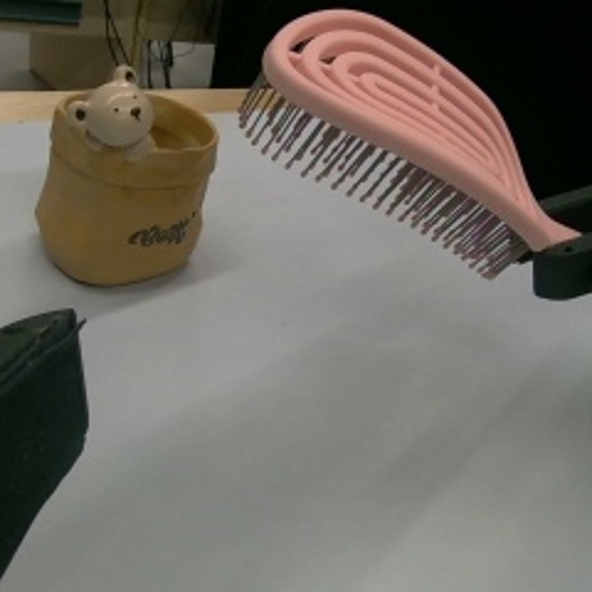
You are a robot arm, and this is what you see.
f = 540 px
Measured point to point, the pink vented hairbrush at (x=403, y=136) and the small tan cup at (x=122, y=188) are 14 cm apart.
A grasp on the small tan cup requires a jaw opening of about 7 cm.
